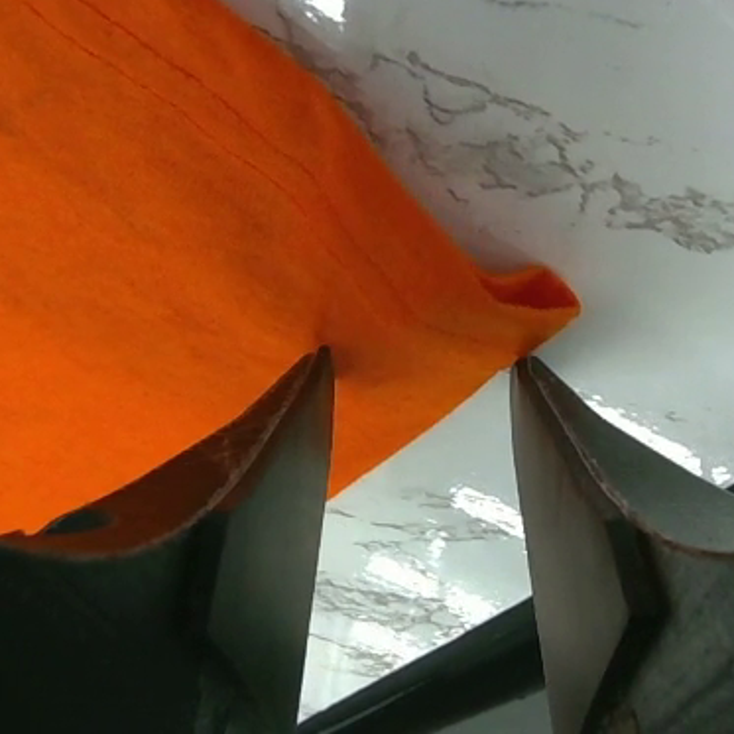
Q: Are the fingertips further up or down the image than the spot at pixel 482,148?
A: In the image, the fingertips appear further down.
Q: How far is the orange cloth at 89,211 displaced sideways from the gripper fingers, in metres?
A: Approximately 0.059 m to the left.
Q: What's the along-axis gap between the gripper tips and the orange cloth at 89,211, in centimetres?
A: 1.6 cm or so.
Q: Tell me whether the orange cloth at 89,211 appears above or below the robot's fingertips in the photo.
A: The orange cloth at 89,211 appears above the robot's fingertips in the photo.
